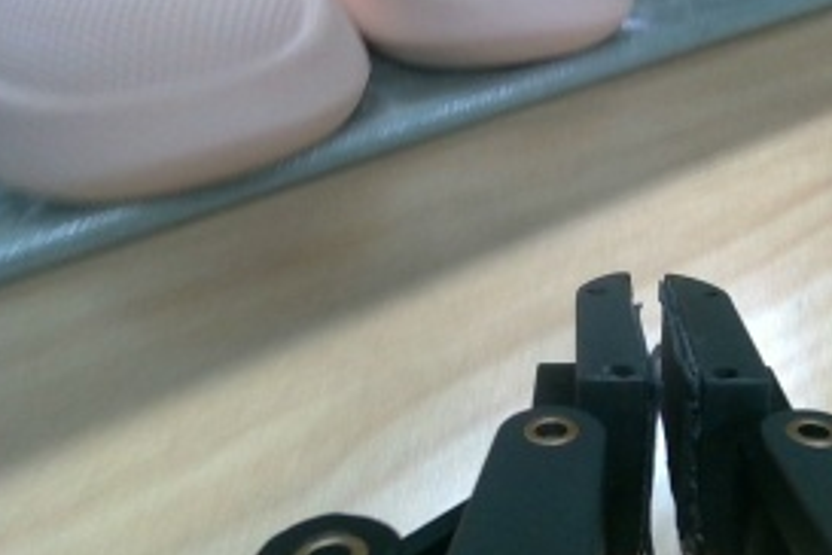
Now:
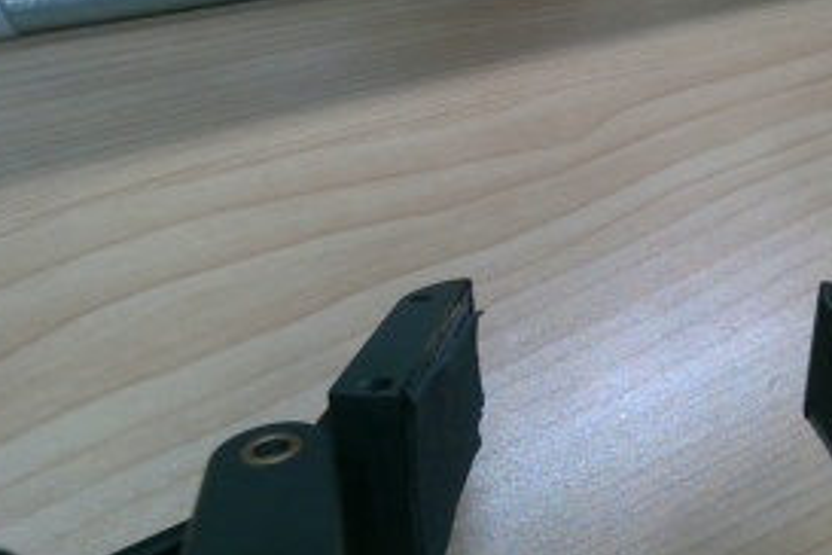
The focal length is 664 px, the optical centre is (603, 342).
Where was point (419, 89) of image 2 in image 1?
[78, 446]
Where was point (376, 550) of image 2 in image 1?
on the gripper
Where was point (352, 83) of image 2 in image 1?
out of view
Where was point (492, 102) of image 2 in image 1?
[185, 447]
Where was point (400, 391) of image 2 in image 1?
on the gripper
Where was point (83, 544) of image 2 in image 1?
out of view
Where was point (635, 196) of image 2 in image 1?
out of view
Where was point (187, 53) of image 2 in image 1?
out of view
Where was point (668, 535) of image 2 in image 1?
out of view
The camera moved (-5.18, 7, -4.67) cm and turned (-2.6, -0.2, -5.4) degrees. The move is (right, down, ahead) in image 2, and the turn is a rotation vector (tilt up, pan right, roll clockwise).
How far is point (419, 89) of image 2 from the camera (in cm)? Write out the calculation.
Same point in image 1: (78, 446)
Lens distortion: small
With the camera's turn undone = (78, 446) rotated by (2.6, 0.2, 5.4) degrees = (78, 366)
Parallax in x = 78 - 419 = -341 px
Pixels from centre = 78 - 603 = -525 px
Depth = (focal length · move right - pixels from centre · move ahead) / parallax = (664 · (-5.18) - (-525) · (-4.67)) / (-341) = (-3439.52 - 2451.75) / (-341) = -5891.27 / (-341) = 17.3 cm
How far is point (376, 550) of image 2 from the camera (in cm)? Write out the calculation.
Same point in image 1: it moves with the camera, so can't triangulate
Estimated depth ≈ 7.9 cm
